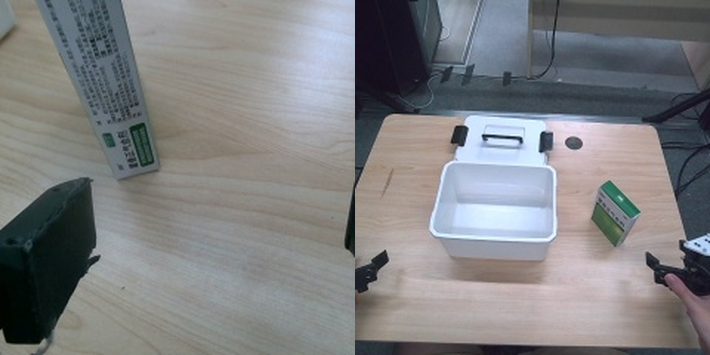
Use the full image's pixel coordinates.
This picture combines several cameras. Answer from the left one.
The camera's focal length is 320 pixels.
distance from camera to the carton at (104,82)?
138 millimetres.
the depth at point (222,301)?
156 millimetres.
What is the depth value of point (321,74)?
243 millimetres.
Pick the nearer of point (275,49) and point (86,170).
Point (86,170).
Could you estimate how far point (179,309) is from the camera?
155 millimetres.
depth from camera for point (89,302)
159 millimetres.
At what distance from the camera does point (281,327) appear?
148 millimetres.
